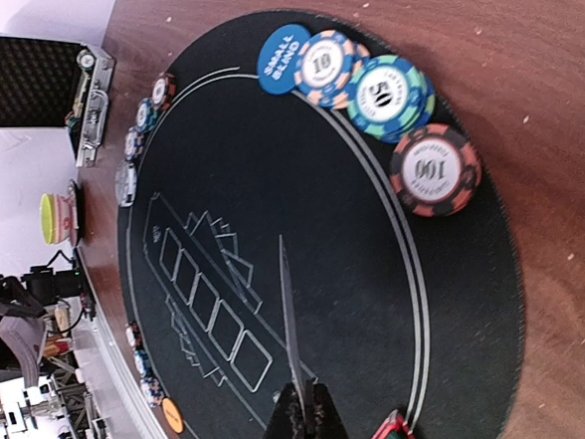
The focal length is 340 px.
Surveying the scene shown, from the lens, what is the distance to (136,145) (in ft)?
1.193

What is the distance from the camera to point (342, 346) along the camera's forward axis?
0.604 ft

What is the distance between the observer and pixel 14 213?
658 millimetres

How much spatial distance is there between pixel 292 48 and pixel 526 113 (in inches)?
5.58

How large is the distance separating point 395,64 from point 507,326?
130mm

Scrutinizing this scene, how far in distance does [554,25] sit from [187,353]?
382 mm

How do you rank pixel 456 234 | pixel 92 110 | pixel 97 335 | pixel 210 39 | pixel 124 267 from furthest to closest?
pixel 97 335, pixel 92 110, pixel 124 267, pixel 210 39, pixel 456 234

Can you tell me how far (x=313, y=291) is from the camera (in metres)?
0.197

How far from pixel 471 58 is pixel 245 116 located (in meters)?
0.157

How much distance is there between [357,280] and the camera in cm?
17.6

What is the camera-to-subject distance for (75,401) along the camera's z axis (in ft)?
8.801

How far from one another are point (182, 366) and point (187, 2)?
395 mm

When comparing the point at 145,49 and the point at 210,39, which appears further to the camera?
the point at 145,49

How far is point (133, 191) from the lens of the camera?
1.274 feet

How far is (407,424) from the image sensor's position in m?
0.155

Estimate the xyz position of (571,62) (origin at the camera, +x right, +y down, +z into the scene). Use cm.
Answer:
(11.6, -6.6, 9.6)

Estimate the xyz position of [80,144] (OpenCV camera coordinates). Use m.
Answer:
(-0.382, -0.132, 0.515)

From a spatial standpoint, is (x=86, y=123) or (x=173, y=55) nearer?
(x=173, y=55)

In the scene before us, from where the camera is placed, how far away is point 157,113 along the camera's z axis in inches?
13.31

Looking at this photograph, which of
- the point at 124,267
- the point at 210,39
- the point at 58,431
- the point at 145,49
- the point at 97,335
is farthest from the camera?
the point at 58,431

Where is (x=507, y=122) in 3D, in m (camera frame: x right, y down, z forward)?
(0.092, -0.041, 0.120)

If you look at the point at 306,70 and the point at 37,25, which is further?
the point at 37,25

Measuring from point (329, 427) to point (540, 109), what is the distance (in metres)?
0.140
